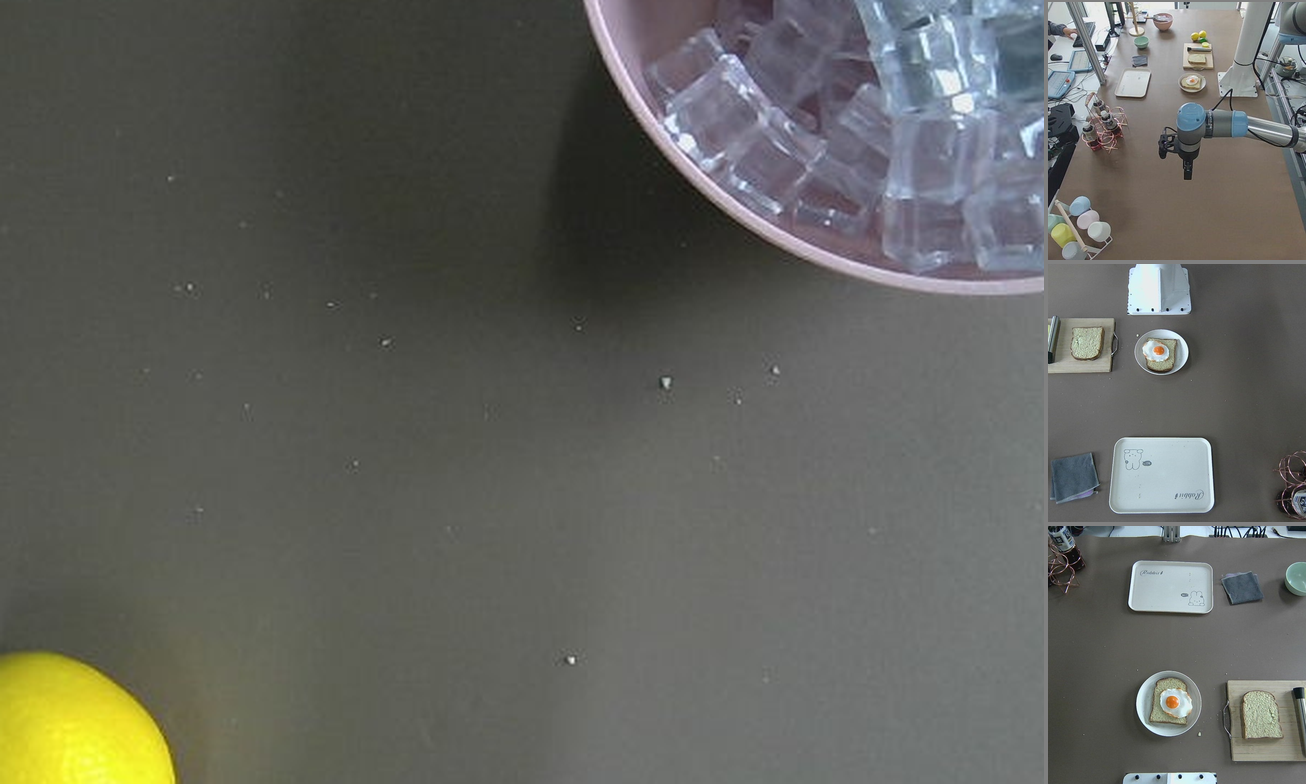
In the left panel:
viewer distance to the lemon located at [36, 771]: 31 centimeters
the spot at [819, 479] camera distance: 34 centimeters
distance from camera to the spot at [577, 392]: 35 centimeters
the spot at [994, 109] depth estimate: 26 centimeters
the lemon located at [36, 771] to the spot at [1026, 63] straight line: 34 centimeters
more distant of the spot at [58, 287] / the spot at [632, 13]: the spot at [58, 287]
